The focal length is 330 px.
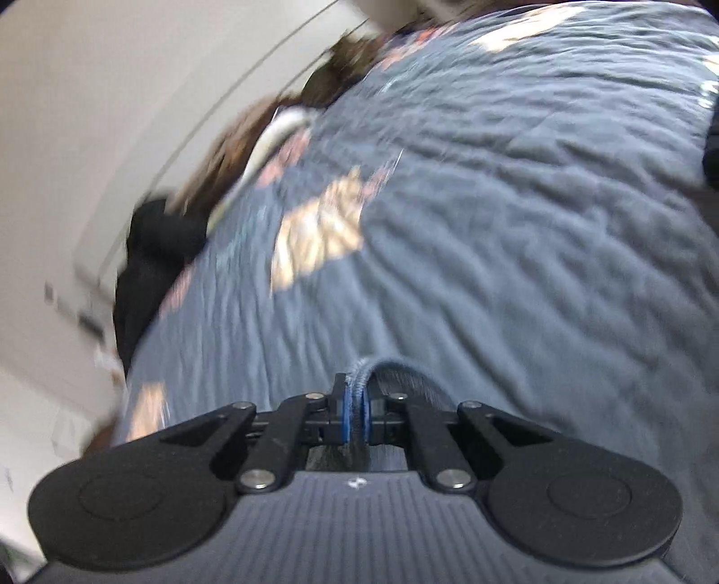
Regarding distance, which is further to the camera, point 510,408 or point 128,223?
point 128,223

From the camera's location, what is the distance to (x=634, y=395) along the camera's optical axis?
0.115 metres

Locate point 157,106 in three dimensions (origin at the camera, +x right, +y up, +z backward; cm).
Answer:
(-81.9, 79.6, -100.9)

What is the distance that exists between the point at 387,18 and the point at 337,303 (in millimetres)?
1439

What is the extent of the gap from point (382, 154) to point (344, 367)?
12.83 inches

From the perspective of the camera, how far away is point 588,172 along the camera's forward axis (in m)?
0.186

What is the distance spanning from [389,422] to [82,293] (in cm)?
190.9

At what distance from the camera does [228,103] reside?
1086 mm

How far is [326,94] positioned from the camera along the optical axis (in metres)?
0.964

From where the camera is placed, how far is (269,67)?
3.471 feet

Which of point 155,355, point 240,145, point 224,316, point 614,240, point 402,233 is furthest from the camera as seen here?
point 240,145

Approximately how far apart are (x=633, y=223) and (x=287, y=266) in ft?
1.405

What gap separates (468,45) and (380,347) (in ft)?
1.998

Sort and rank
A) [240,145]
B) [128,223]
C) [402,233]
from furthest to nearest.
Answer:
1. [128,223]
2. [240,145]
3. [402,233]

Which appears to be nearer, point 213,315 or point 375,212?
point 375,212

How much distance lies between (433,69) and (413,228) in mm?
435

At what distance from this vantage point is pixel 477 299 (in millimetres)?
218

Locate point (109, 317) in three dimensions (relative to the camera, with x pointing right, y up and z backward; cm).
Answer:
(-134.0, -8.8, -143.9)

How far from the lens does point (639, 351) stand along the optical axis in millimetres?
123

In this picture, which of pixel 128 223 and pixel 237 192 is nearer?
pixel 237 192

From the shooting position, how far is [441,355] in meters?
0.216

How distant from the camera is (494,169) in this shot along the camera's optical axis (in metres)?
0.264

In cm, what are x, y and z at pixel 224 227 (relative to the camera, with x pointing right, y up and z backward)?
(-39.0, 21.7, -91.1)
